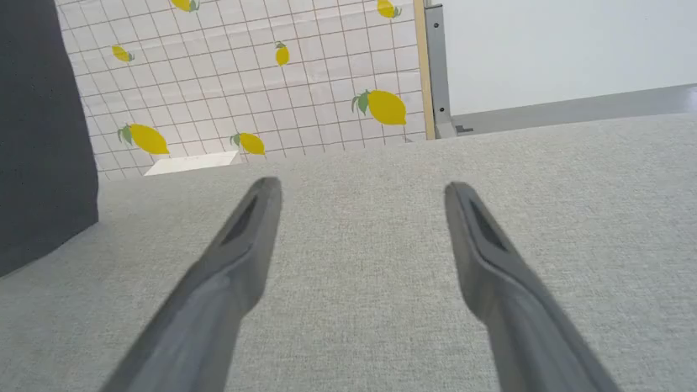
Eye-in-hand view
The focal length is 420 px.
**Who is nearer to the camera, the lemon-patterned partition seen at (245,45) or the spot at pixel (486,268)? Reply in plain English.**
In this photo, of the lemon-patterned partition seen at (245,45) and the spot at pixel (486,268), the one closer to the camera is the spot at pixel (486,268).

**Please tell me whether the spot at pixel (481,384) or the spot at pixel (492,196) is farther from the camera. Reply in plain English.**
Of the spot at pixel (481,384) and the spot at pixel (492,196), the one with the larger depth is the spot at pixel (492,196).

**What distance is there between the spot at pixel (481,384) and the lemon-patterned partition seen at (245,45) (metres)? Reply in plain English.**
From the spot at pixel (481,384) to the lemon-patterned partition seen at (245,45) it is 0.822m.

